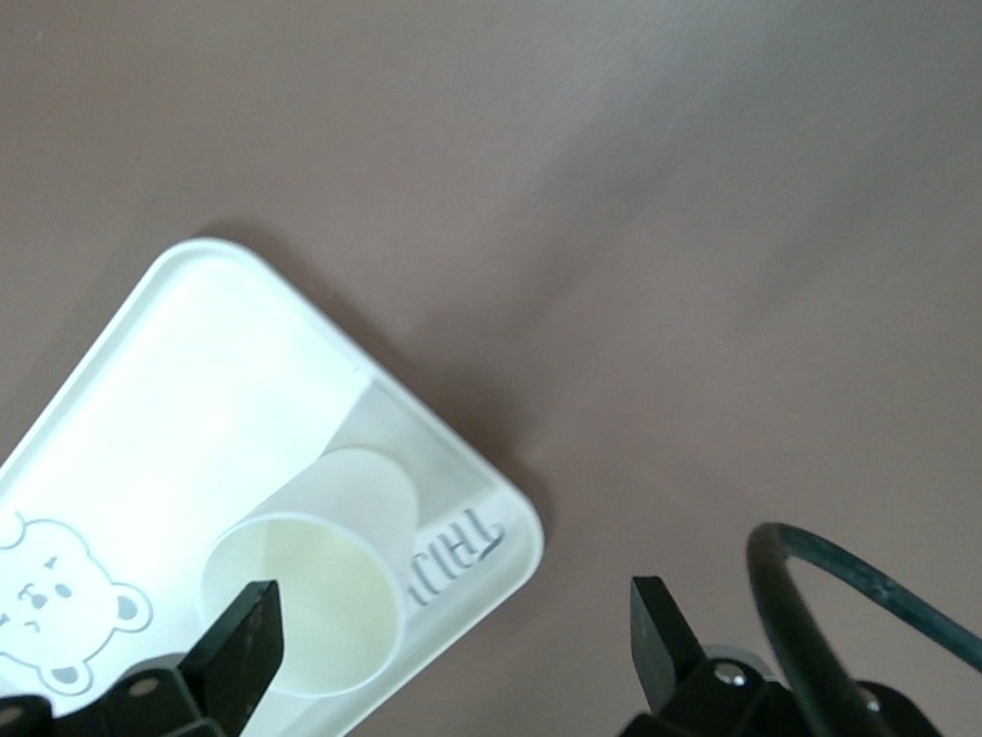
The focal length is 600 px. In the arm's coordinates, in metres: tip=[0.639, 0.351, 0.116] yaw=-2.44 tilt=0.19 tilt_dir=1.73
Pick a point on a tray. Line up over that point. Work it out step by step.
Tray: at (217, 384)
Where the gripper would land: (492, 430)
Offset right in the image ≈ -0.128 m
Offset up in the image ≈ 0.022 m
Image right, in the arm's axes = (cos(yaw), sin(yaw)) = (cos(-2.44), sin(-2.44)) = (-0.764, -0.645)
Image up, in the arm's axes = (-sin(yaw), cos(yaw)) = (0.645, -0.764)
Move = offset right * image right + offset up * image up = -0.128 * (-0.764, -0.645) + 0.022 * (0.645, -0.764) = (0.112, 0.066) m
Goal = tip + move = (0.639, 0.351) + (0.112, 0.066) = (0.751, 0.417) m
Distance to move = sqrt(0.112^2 + 0.066^2) = 0.130 m
Already lined up (within 0.02 m)? 0.130 >= 0.02, so no
